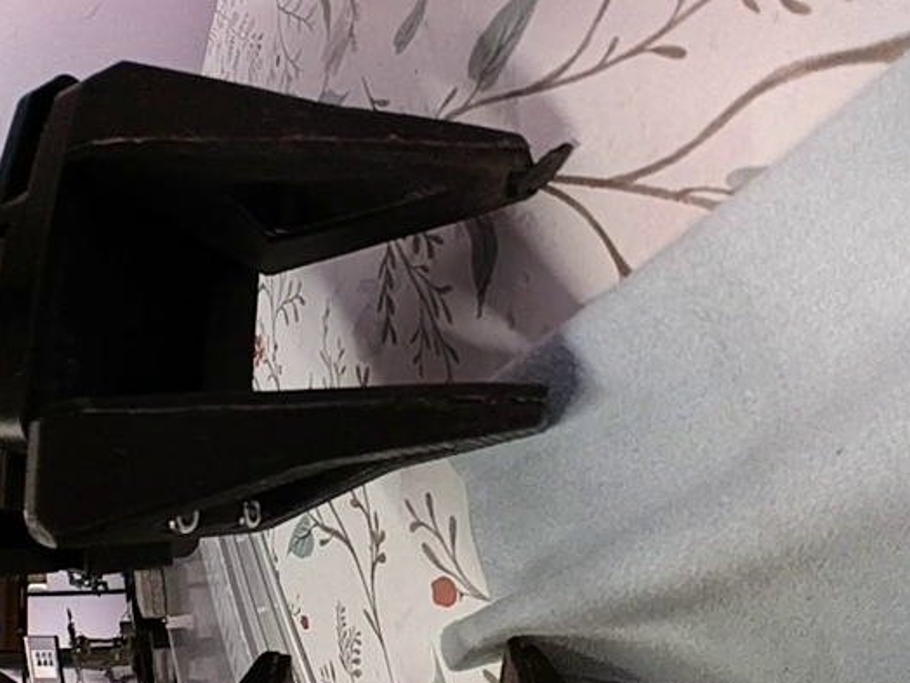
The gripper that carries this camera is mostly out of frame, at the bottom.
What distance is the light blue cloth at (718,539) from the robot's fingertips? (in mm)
Approx. 59 mm.
